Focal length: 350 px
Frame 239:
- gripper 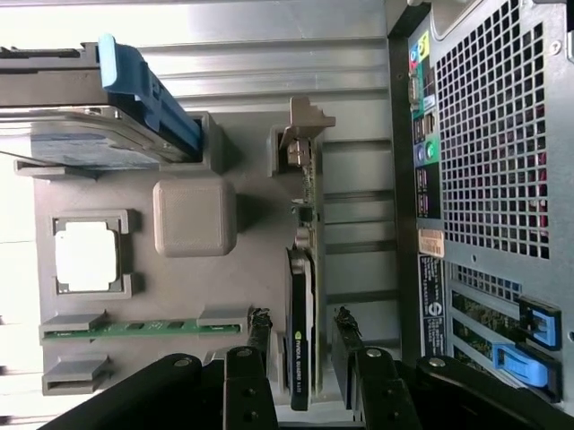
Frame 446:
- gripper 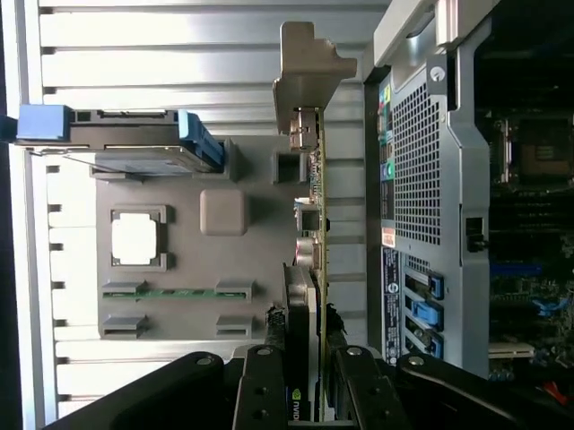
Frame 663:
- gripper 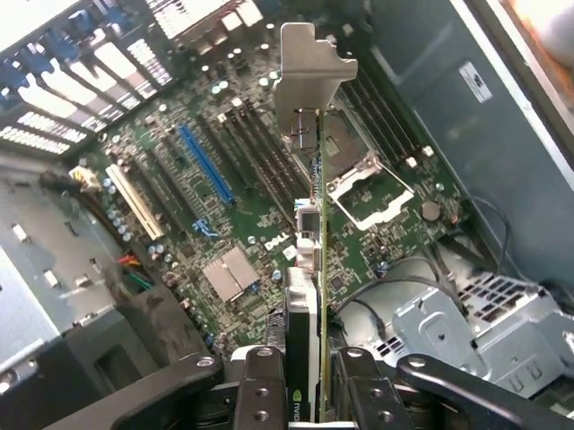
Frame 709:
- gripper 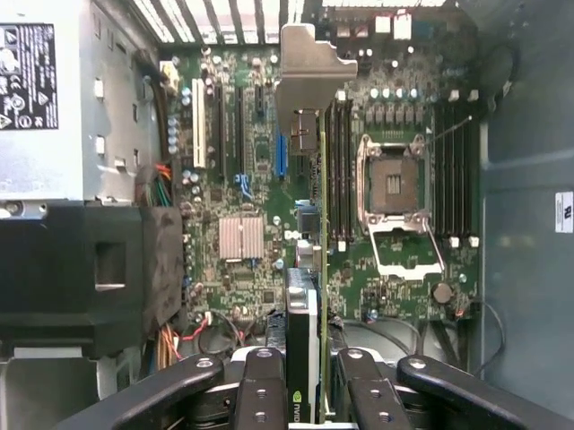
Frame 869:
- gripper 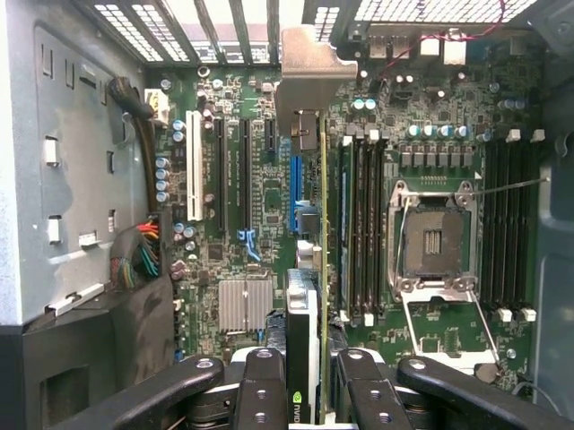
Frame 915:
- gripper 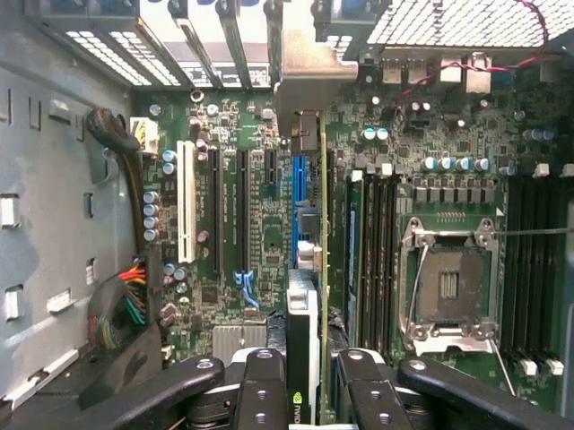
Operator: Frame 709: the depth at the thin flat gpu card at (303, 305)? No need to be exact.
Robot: about 12 cm
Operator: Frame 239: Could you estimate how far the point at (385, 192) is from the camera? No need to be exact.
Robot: about 28 cm
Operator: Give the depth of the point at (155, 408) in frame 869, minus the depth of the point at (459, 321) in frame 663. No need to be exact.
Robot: -21 cm
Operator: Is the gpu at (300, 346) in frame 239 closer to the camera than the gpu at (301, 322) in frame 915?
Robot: no
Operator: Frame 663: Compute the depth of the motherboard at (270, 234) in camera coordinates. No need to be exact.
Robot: about 37 cm
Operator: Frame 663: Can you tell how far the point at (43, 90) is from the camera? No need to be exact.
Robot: about 26 cm
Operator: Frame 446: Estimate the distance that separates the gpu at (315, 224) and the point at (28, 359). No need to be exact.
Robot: about 39 cm
